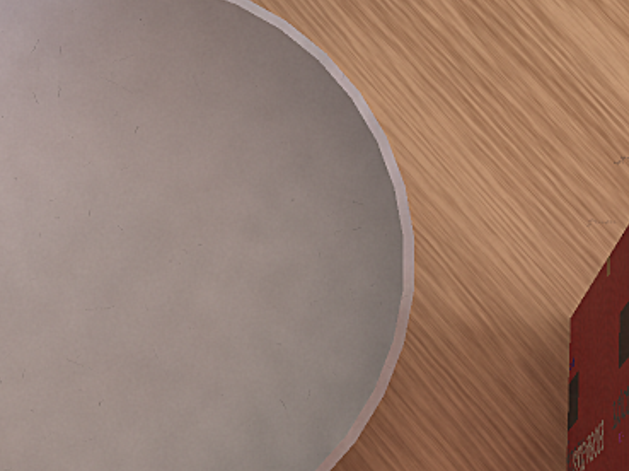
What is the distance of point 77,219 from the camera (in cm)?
54.0

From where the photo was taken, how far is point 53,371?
0.53 meters

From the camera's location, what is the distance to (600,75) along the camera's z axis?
0.56m

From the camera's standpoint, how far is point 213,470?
1.670 ft

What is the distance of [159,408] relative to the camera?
1.716ft

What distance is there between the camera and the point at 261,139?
1.760 ft

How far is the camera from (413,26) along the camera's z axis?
56.6cm

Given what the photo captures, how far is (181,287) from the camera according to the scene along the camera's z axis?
535mm

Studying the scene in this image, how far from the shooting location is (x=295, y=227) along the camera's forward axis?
53.3 cm
